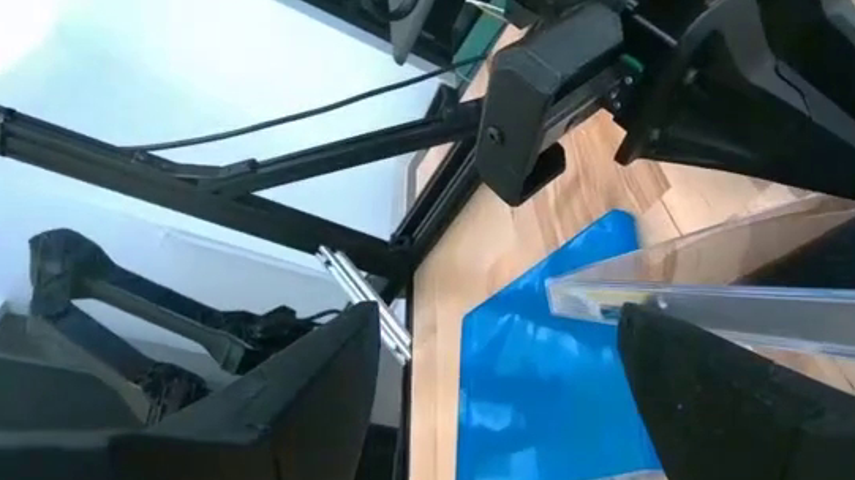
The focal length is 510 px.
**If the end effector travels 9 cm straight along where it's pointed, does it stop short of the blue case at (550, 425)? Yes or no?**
yes

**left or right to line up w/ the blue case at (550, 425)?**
right

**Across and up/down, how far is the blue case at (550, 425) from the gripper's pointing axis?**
3.9 cm right, then 13.6 cm down

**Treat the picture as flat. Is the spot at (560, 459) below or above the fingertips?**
below

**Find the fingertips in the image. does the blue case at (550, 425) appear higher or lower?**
lower

